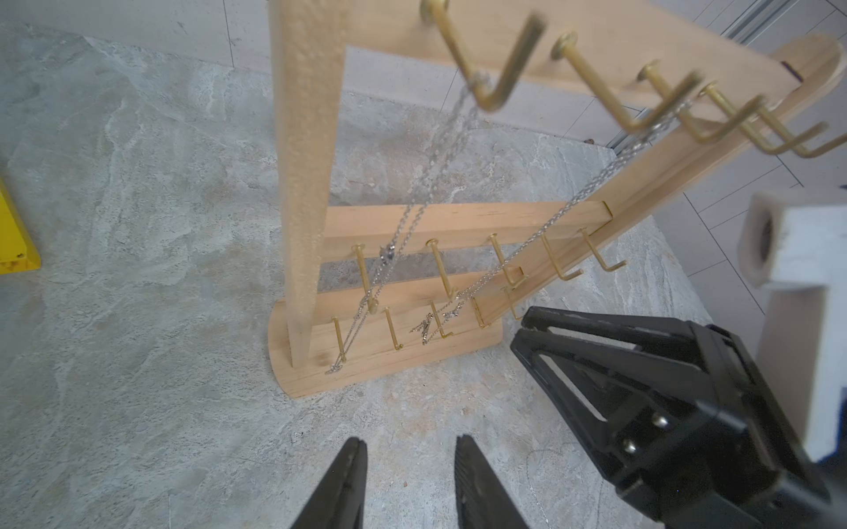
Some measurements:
Operator: To move the jewelry display stand at <642, 57> toward the middle of the image, do I slide it right or left?
Robot: Left.
Operator: Suppose the lens faces south horizontally: is the jewelry display stand at <642, 57> more to the west or east of the image centre?
Robot: West.
